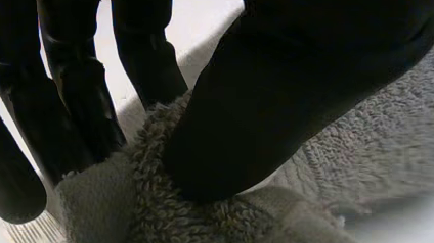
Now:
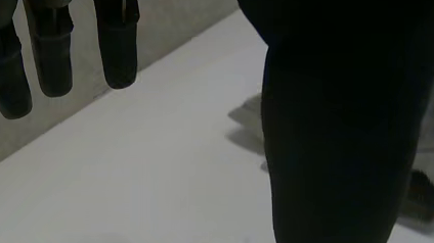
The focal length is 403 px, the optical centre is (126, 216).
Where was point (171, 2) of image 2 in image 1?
out of view
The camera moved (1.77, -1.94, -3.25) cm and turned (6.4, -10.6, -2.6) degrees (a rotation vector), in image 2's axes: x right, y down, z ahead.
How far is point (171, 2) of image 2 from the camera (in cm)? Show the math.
Same point in image 1: out of view, so can't triangulate
Depth by eye ≈ 72.1 cm
